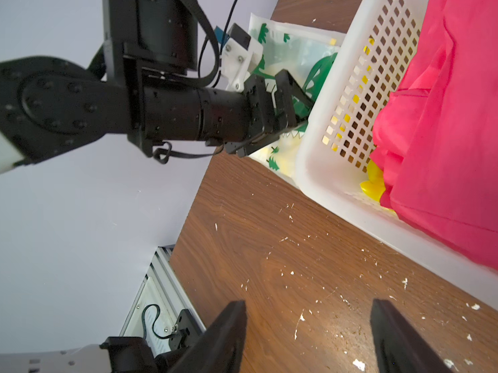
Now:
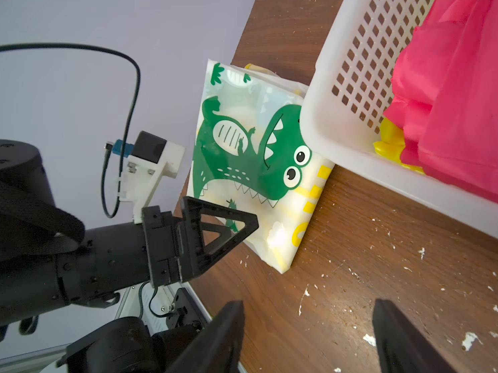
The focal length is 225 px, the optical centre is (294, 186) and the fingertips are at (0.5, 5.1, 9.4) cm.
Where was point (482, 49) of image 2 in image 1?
[442, 118]
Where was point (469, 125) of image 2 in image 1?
[430, 182]
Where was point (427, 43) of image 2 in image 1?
[399, 108]
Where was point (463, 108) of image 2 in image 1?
[425, 167]
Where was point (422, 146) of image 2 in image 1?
[393, 196]
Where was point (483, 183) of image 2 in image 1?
[440, 231]
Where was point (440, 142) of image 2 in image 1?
[407, 194]
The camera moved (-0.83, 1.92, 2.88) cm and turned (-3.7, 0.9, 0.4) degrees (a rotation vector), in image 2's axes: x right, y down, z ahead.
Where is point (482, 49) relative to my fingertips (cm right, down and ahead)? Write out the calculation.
Same point in image 1: (442, 118)
Lens distortion: small, but non-square pixels can throw off triangulation
Estimated depth ≈ 13.8 cm
Right of the camera ≈ 11.5 cm
Down from the camera ≈ -7.9 cm
From the fingertips = (right, down, depth) - fingertips = (11.5, -7.9, 13.8) - (0.5, 5.1, 9.4) = (11.0, -13.0, 4.4) cm
Between the fingers? no
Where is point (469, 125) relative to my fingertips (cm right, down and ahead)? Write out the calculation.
Same point in image 1: (430, 182)
Lens distortion: small
Without the rotation = (430, 182) rotated by (3.7, -0.9, -0.4) degrees = (426, 167)
Disparity in x = 426 - 469 = -43 px
Pixels from centre = 426 - 294 = 132 px
Depth = (focal length · move right - pixels from centre · move ahead) / disparity = (225 · (-0.83) - 132 · 2.88) / (-43) = (-186.75 - 380.16) / (-43) = -566.91 / (-43) = 13.2 cm
Right of the camera ≈ 10.2 cm
Down from the camera ≈ -3.4 cm
From the fingertips = (right, down, depth) - fingertips = (10.2, -3.4, 13.2) - (0.5, 5.1, 9.4) = (9.7, -8.5, 3.8) cm
Between the fingers? no
